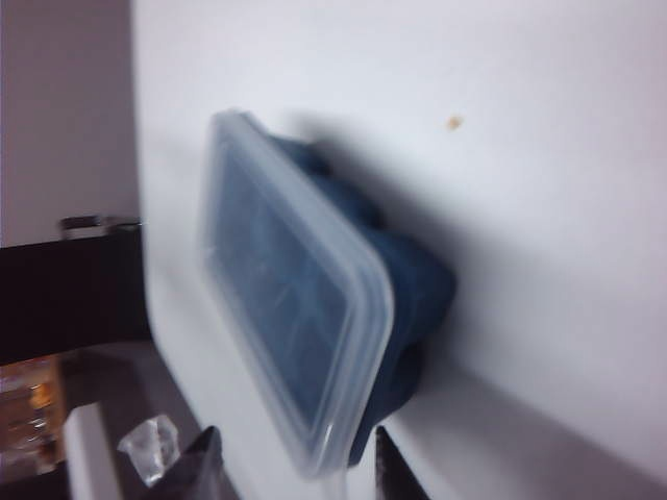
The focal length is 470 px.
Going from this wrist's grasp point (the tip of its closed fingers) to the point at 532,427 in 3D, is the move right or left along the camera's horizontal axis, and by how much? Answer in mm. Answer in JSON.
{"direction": "right", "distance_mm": 55}

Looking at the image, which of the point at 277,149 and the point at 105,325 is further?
the point at 105,325

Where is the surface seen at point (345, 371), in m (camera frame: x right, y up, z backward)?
(0.002, -0.032, -0.122)

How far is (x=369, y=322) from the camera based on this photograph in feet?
0.373

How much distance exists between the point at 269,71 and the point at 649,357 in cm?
18.0

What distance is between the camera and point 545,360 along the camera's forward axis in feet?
0.359

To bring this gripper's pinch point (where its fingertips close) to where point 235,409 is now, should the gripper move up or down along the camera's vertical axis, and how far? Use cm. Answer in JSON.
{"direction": "down", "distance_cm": 6.2}

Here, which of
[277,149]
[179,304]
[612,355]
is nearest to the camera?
[612,355]

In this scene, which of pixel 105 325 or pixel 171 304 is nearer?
pixel 171 304

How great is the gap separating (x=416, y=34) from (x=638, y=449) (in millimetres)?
114

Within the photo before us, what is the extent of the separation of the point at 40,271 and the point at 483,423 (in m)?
1.970

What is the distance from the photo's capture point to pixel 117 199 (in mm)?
3113

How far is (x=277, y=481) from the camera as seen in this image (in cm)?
24.4

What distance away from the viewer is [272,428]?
245 millimetres

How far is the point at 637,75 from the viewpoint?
0.289 ft

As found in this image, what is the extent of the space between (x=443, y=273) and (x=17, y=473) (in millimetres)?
2576

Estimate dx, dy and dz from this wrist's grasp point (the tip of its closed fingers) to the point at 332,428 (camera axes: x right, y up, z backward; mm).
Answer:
(7, -12, -35)

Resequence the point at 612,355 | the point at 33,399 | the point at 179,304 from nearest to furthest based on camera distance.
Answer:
1. the point at 612,355
2. the point at 179,304
3. the point at 33,399

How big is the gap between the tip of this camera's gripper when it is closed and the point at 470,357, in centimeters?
5.5

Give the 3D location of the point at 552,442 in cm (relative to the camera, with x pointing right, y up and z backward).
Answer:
(4.9, -4.4, -10.9)

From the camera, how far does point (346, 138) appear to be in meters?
0.166

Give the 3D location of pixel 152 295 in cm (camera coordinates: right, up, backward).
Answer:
(-18.6, -4.7, -47.4)

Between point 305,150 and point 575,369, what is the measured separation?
0.389 ft

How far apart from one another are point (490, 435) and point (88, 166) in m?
3.312

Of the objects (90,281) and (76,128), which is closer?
(90,281)

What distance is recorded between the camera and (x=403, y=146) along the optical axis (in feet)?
0.466

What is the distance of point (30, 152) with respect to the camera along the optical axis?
2771 mm
